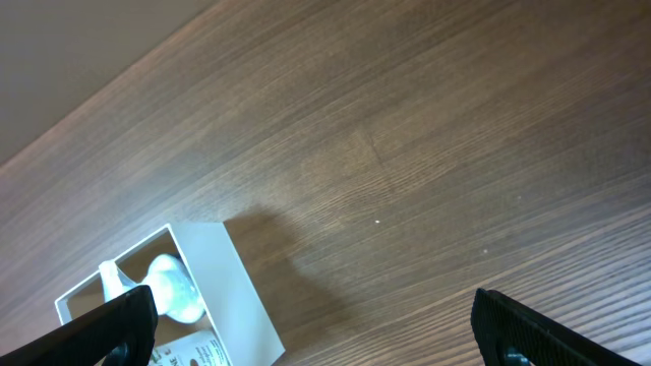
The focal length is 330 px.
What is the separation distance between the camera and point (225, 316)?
34.8cm

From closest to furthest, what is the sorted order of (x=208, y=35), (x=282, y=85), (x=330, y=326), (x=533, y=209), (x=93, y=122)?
(x=533, y=209), (x=330, y=326), (x=282, y=85), (x=208, y=35), (x=93, y=122)

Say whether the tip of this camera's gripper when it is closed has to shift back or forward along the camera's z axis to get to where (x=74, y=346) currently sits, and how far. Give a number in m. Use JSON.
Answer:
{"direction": "back", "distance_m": 0.033}

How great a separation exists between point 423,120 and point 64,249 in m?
0.575

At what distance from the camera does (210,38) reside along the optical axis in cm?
48.8

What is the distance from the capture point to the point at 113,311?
0.239ft

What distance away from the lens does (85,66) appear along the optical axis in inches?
19.17

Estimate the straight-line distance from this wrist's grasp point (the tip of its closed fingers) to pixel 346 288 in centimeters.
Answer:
31.3

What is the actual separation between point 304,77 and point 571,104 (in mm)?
308

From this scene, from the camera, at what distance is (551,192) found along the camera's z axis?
34.5cm

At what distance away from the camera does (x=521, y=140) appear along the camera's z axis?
35.8 centimetres

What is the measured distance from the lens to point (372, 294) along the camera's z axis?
0.383 m

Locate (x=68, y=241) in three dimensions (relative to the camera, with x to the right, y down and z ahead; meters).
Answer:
(-0.404, 0.095, 0.521)

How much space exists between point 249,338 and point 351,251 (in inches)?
5.86

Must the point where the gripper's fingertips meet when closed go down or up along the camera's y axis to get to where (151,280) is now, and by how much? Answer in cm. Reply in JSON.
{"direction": "down", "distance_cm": 6.2}

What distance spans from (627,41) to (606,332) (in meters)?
0.298

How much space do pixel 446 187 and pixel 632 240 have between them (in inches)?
7.07

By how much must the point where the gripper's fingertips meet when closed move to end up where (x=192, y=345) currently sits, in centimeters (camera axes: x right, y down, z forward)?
(-12.4, 12.1, 21.8)

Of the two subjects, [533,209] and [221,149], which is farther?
[221,149]

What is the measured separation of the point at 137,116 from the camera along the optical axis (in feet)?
1.671

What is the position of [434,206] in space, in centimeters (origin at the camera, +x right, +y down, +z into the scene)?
(12.8, 2.9, 37.5)

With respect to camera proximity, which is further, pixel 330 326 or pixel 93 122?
pixel 93 122

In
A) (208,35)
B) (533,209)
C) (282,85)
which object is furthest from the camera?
(208,35)

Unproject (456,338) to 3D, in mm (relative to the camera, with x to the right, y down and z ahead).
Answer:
(144, 169, 354)

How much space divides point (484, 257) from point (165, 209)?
42.3 centimetres

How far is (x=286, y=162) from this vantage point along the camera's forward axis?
0.432 m

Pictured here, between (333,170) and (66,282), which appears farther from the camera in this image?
(66,282)
